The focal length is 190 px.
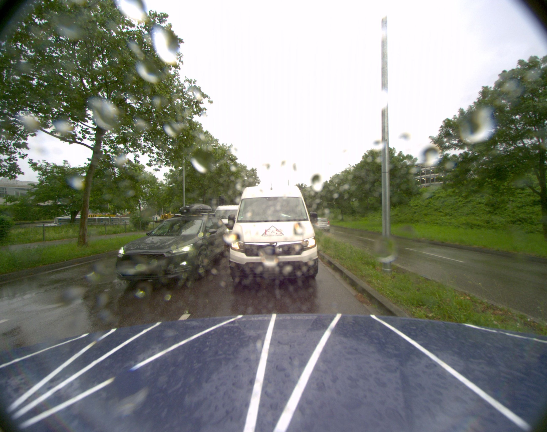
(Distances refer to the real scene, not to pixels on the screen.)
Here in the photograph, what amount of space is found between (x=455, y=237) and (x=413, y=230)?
4.89 metres

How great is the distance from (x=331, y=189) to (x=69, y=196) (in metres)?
38.1

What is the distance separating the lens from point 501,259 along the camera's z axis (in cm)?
811

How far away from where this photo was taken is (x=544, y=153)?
9.62 metres

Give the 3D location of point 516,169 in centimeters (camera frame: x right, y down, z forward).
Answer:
(1054, -210, 835)

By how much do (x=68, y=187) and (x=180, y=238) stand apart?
29622 millimetres

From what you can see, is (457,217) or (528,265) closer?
(528,265)

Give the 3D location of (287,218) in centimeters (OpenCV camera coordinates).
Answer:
(34, 2, 525)

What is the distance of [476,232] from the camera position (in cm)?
1407

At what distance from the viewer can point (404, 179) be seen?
2431 cm

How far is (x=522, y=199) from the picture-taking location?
1626 cm

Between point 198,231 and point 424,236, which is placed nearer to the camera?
point 198,231

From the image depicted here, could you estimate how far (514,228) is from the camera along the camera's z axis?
1338cm

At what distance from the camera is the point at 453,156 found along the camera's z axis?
12.0 metres

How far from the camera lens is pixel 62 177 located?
2340 centimetres

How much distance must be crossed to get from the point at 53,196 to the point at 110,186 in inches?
661

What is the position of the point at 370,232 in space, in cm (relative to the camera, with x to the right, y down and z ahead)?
(964, 143, 1930)

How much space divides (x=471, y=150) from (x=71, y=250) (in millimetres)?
19542

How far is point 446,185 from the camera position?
40.3 feet

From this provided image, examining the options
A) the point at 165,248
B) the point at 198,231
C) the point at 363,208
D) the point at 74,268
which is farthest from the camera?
the point at 363,208

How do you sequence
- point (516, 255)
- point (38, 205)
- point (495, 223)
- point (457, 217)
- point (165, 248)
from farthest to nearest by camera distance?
point (38, 205) → point (457, 217) → point (495, 223) → point (516, 255) → point (165, 248)

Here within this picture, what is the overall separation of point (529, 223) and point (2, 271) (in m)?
26.7

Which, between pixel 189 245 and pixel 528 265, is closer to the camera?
pixel 189 245
